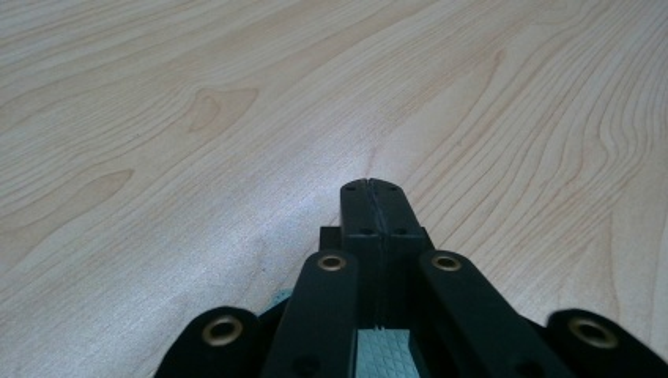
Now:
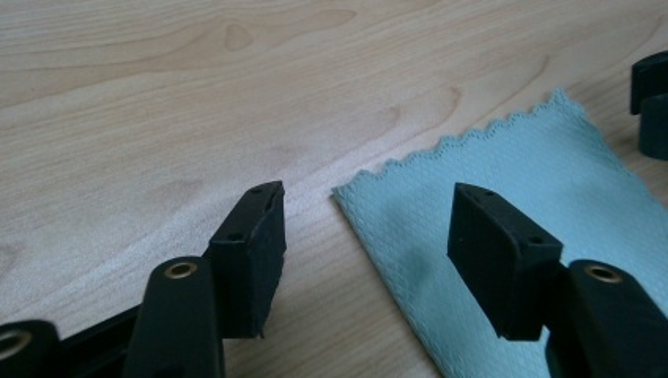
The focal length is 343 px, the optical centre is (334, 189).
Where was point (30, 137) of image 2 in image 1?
out of view
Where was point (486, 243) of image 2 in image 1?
on the gripper
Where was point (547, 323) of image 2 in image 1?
on the gripper
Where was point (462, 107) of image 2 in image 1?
[269, 263]
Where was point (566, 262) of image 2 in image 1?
on the gripper
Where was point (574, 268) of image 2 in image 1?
on the gripper
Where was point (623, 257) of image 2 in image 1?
out of view
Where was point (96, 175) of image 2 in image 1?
out of view
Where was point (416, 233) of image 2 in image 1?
out of view
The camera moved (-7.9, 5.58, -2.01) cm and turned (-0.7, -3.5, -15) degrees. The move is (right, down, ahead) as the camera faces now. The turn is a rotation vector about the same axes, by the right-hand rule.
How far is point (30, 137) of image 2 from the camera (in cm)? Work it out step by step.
Same point in image 1: out of view, so can't triangulate
Estimated depth ≈ 10.9 cm
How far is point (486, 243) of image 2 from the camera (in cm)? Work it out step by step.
Same point in image 1: it moves with the camera, so can't triangulate
Estimated depth ≈ 7.8 cm
